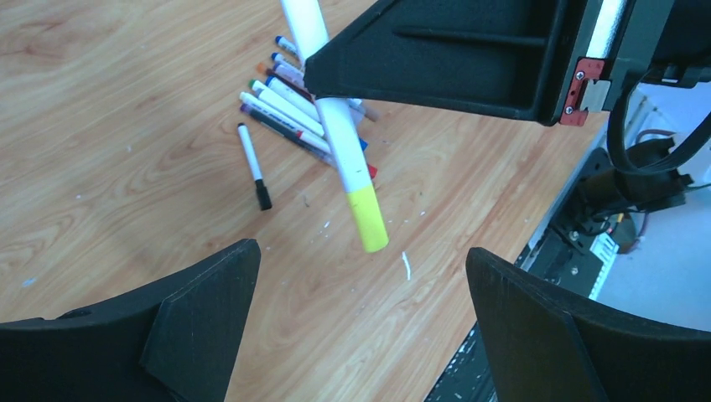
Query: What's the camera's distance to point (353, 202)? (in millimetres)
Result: 154 mm
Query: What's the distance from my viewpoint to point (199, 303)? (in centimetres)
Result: 9.8 cm
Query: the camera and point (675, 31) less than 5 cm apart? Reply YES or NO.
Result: NO
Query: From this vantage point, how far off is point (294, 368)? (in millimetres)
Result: 359 mm
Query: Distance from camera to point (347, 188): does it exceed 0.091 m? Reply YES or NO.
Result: YES
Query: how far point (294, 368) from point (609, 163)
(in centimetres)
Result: 56.7 cm
